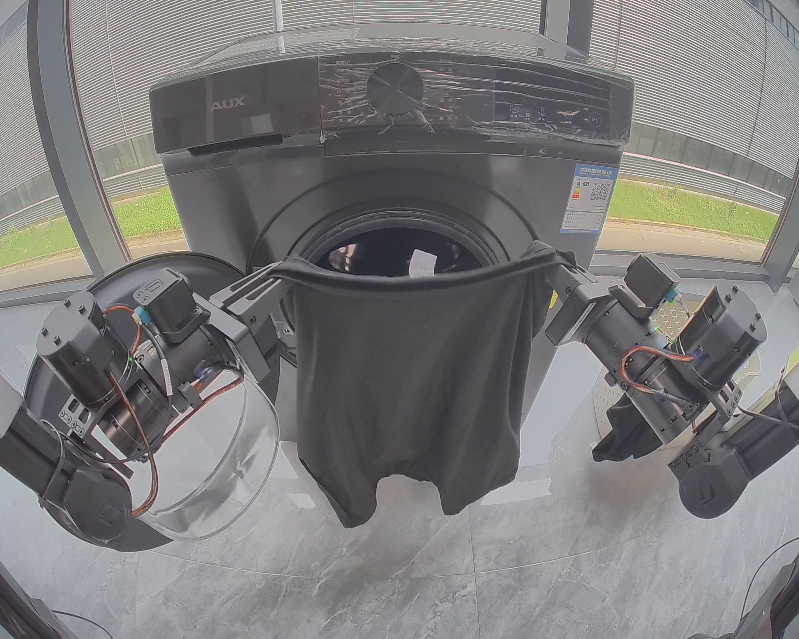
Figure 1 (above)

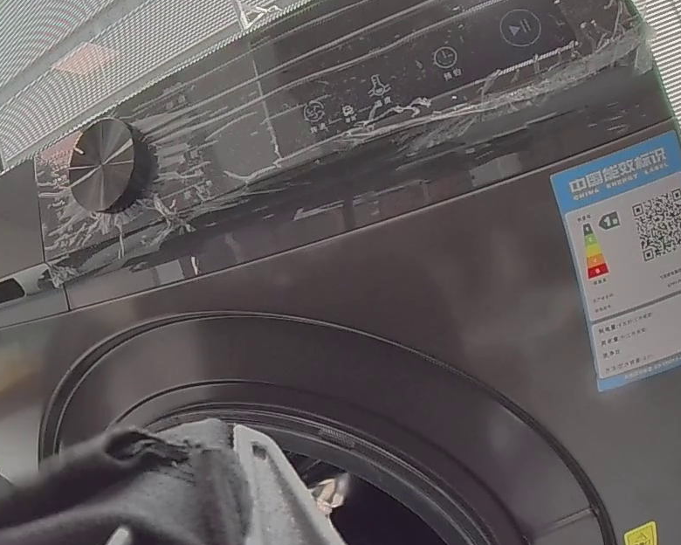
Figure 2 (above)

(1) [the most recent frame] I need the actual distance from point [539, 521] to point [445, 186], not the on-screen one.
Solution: approximately 20.3 cm
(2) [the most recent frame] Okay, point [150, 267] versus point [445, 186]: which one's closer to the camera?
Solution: point [445, 186]
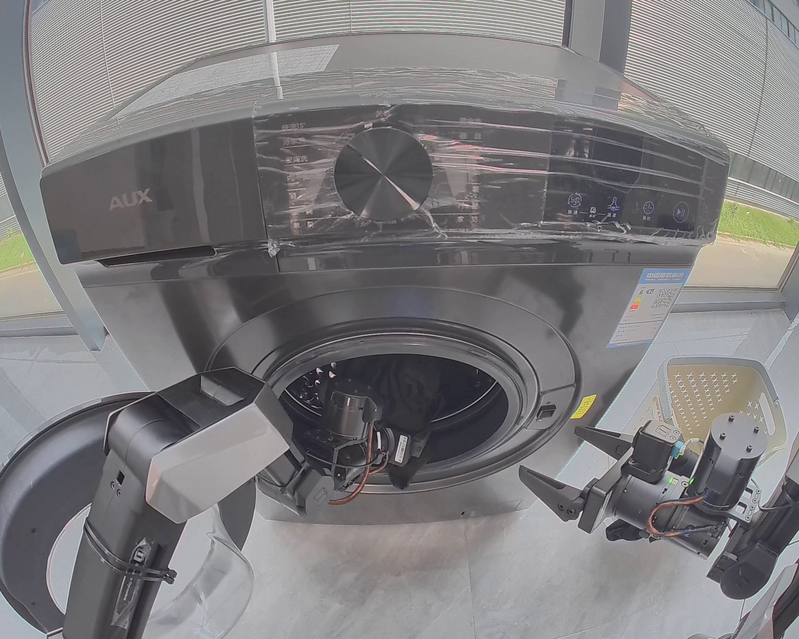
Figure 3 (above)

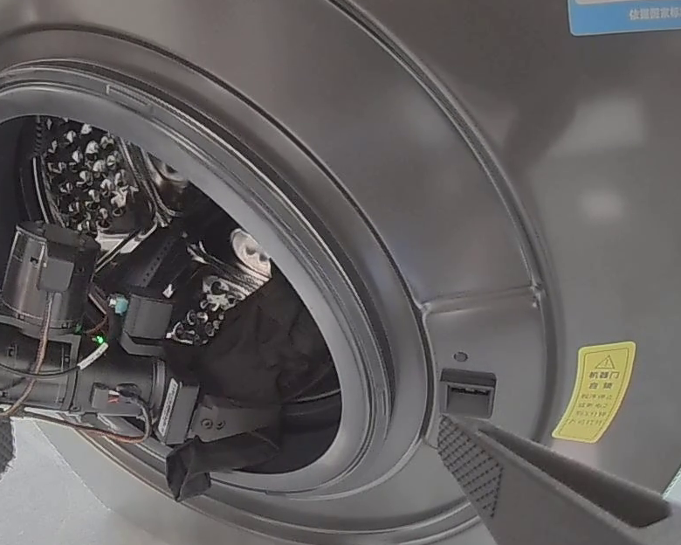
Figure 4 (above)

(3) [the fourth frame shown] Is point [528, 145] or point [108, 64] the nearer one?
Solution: point [528, 145]
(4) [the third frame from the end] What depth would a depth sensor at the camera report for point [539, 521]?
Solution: approximately 25.6 cm
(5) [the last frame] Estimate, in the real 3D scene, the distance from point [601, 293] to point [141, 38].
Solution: approximately 17.1 cm
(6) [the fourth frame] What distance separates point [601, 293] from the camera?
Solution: approximately 13.6 cm
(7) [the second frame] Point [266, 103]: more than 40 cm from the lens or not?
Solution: no
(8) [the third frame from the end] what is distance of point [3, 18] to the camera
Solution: approximately 101.1 cm
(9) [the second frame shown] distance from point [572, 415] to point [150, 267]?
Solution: approximately 24.8 cm
